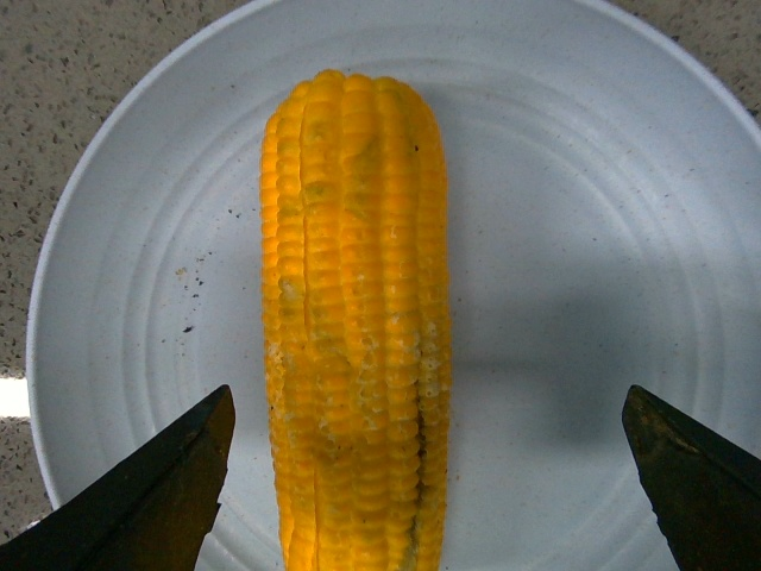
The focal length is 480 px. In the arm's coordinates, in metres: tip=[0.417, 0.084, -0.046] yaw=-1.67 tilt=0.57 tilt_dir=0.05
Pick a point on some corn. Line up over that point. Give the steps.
Corn: pixel (354, 278)
Going straight down, the gripper lands at: (418, 390)
Offset right in the picture ≈ -0.015 m
Offset up in the picture ≈ 0.025 m
Picture right, in the arm's axes = (cos(yaw), sin(yaw)) = (cos(-1.67), sin(-1.67)) = (-0.099, -0.995)
Picture up, in the arm's axes = (-sin(yaw), cos(yaw)) = (0.995, -0.099)
Move = offset right × picture right + offset up × picture up = -0.015 × (-0.099, -0.995) + 0.025 × (0.995, -0.099) = (0.026, 0.012) m
New position = tip + move = (0.417, 0.084) + (0.026, 0.012) = (0.443, 0.096) m
Length of the move = √(0.026² + 0.012²) = 0.029 m
Lined up already (within 0.02 m)? 0.029 ≥ 0.02, so no
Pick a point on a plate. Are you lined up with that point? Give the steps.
Plate: pixel (603, 159)
Going straight down, the gripper lands at: (418, 390)
Offset right in the picture ≈ 0.054 m
Offset up in the picture ≈ 0.064 m
Picture right, in the arm's axes = (cos(yaw), sin(yaw)) = (cos(-1.67), sin(-1.67)) = (-0.099, -0.995)
Picture up, in the arm's axes = (-sin(yaw), cos(yaw)) = (0.995, -0.099)
Move = offset right × picture right + offset up × picture up = 0.054 × (-0.099, -0.995) + 0.064 × (0.995, -0.099) = (0.058, -0.060) m
New position = tip + move = (0.417, 0.084) + (0.058, -0.060) = (0.475, 0.024) m
Length of the move = √(0.058² + (-0.060)²) = 0.083 m
Lined up (within 0.02 m)? 0.083 ≥ 0.02, so no
